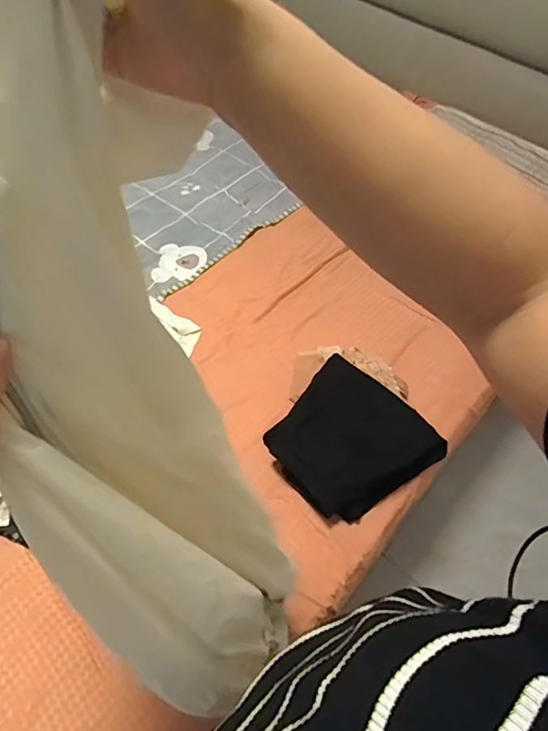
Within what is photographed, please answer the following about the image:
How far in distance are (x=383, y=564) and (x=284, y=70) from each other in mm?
1389

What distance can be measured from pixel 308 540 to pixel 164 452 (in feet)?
1.772

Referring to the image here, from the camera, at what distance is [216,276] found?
123.8 cm

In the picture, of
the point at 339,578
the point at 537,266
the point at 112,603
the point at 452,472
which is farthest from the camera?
the point at 452,472

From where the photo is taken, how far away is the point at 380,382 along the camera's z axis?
1.076 m

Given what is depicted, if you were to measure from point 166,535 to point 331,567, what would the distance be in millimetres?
548

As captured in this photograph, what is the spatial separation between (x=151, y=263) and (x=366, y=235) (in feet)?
3.586

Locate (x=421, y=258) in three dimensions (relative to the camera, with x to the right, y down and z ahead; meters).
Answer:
(0.082, -0.060, 0.268)

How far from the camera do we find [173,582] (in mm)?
398

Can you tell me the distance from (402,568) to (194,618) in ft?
3.679

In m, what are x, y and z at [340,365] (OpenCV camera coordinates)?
(0.142, 0.001, 1.026)

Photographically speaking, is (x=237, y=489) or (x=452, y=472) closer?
(x=237, y=489)

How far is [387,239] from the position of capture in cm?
27.1

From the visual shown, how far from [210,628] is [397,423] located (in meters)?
0.653

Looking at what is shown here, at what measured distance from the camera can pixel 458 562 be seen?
137.6 cm

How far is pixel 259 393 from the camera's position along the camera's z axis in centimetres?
112.6

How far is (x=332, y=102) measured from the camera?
0.247 m

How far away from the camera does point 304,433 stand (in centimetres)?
92.9

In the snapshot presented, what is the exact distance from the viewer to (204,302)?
4.009 ft

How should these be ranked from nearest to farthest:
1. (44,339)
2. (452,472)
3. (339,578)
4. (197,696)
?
(44,339) → (197,696) → (339,578) → (452,472)

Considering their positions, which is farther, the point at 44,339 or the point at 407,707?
the point at 407,707

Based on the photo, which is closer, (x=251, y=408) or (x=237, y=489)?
(x=237, y=489)

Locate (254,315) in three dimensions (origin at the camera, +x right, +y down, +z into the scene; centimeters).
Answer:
(-4.8, -12.6, 122.3)
